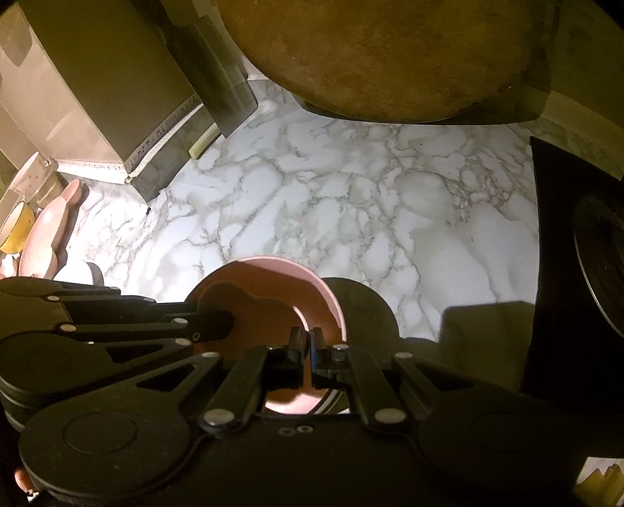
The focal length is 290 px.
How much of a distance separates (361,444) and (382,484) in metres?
0.012

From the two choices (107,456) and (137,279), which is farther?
(137,279)

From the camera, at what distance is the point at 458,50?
0.236 meters

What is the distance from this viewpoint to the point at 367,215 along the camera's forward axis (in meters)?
0.302

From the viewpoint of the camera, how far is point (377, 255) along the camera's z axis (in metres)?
0.279

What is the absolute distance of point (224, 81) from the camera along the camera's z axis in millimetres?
380

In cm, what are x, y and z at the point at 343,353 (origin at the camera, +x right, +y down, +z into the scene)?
(1.4, 3.2, 10.1)

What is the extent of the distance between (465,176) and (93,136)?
0.491 meters

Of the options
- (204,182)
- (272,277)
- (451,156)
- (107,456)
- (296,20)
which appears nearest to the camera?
(107,456)

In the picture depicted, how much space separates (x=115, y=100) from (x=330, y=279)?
1.171 ft

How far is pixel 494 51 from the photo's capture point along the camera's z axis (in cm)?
21.7

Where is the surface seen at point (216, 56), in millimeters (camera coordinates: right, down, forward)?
(-138, -322, 349)

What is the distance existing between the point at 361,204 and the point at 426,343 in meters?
0.164

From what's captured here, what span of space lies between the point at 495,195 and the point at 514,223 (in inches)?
1.67

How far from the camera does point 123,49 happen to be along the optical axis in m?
0.242

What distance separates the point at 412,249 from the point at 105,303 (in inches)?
10.31

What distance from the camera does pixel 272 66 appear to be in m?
0.315

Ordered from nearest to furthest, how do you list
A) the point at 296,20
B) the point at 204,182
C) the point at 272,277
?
the point at 272,277 < the point at 296,20 < the point at 204,182

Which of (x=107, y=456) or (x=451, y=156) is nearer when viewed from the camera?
(x=107, y=456)

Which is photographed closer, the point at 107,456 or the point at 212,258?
the point at 107,456

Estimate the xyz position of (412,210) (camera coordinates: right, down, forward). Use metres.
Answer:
(0.115, -0.059, 0.295)

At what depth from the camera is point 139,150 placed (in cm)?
34.5

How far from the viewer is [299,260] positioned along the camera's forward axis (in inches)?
11.50
